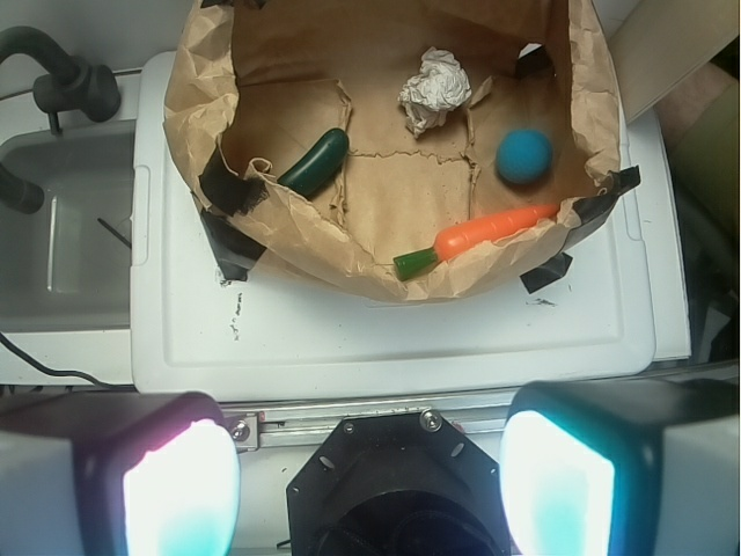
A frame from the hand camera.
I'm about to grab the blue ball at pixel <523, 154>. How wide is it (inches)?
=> 1.5 in.
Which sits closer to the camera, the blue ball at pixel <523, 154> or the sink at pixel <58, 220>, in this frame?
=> The blue ball.
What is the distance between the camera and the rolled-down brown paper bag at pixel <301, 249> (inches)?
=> 7.1 in.
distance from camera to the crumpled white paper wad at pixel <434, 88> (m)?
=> 0.261 m.
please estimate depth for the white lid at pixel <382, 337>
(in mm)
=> 286 mm.
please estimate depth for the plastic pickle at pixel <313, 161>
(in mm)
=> 275 mm.
